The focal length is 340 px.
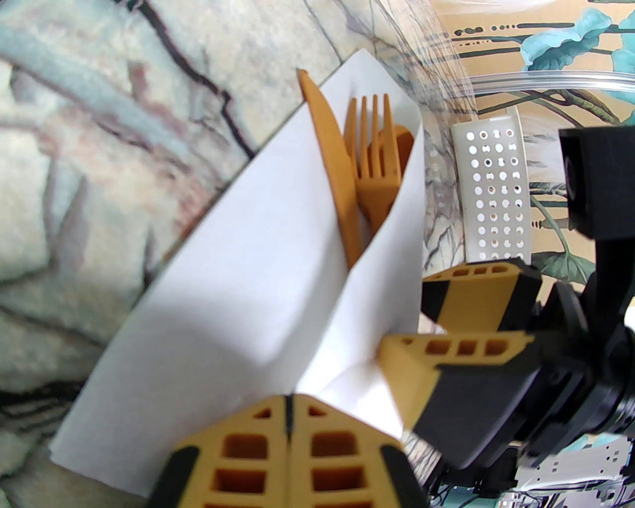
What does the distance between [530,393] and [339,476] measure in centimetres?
7.5

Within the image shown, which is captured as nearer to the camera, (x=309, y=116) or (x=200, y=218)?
(x=200, y=218)

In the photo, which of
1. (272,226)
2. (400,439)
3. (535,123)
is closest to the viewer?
(272,226)

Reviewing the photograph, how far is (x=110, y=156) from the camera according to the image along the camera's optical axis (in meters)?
0.060

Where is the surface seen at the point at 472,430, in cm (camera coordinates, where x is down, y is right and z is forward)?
(6.8, 6.7, 9.1)

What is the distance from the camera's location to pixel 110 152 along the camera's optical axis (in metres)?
0.060

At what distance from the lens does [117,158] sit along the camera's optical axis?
0.062 meters

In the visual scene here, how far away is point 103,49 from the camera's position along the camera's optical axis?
2.18 inches

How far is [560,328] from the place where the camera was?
0.102 m

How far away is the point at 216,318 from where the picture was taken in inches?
3.19

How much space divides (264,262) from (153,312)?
36 mm

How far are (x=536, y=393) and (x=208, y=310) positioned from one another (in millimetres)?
110

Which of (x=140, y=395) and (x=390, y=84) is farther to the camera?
(x=390, y=84)

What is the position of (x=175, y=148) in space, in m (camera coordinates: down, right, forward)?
(-0.023, -0.027, 0.073)

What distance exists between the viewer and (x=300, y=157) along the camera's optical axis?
0.108 m

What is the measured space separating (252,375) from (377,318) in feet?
0.202

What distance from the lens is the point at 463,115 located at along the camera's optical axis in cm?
41.1

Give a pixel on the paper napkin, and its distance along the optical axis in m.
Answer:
[238, 277], 0.087 m
